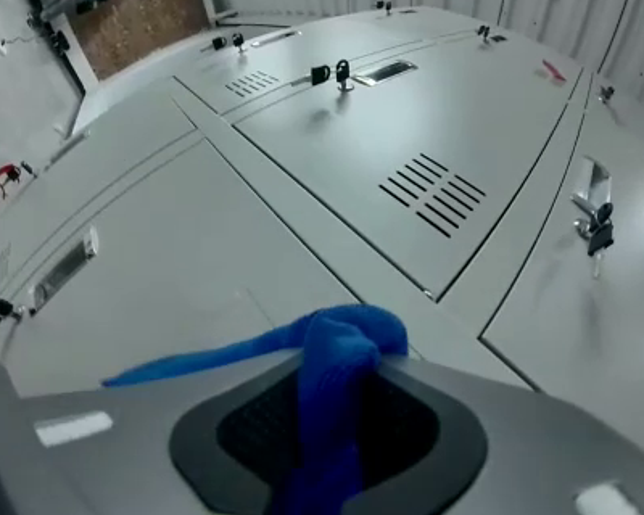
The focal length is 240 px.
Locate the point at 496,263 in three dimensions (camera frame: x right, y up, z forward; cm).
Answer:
(10.9, -0.6, 13.2)

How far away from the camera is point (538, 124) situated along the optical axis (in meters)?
0.194

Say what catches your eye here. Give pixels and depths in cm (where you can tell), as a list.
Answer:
- cloth [327,424]
- door [345,173]: 17.8 cm

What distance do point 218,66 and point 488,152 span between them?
0.435 m

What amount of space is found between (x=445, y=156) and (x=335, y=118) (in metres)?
0.112

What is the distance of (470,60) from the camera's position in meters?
0.280

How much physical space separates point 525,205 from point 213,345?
0.235 meters

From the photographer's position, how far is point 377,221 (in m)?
0.156

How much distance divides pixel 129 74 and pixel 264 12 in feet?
6.435

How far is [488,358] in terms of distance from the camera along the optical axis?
11.0cm

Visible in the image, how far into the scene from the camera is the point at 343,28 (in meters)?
0.387

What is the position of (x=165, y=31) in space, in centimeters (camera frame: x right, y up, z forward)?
(-243.4, 330.8, 239.2)

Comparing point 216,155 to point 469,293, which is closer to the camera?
point 469,293

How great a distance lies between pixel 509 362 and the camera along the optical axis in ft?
0.349

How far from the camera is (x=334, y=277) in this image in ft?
0.463

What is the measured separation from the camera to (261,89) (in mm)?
264

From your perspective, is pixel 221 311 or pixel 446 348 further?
pixel 221 311

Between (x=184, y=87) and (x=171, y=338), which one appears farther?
(x=184, y=87)
